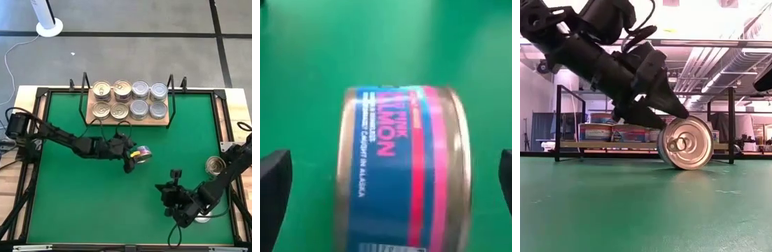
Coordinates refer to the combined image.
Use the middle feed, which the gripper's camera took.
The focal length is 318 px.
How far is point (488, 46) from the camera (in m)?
0.28
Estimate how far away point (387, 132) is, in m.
0.11
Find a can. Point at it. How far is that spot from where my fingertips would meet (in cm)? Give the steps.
Where the fingertips would meet: at (400, 165), depth ≈ 11.0 cm
Can: at (405, 180), depth ≈ 10.0 cm
Ahead = object depth − fingertip depth = 10.0 − 11.0 = -1.0 cm
Right of the fingertips ≈ 0.1 cm
Down from the fingertips ≈ 0.3 cm
Total distance = √(ahead² + right² + down²) = √((-1.0)² + 0.1² + 0.3²) = 1.0 cm
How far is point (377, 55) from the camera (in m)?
0.25
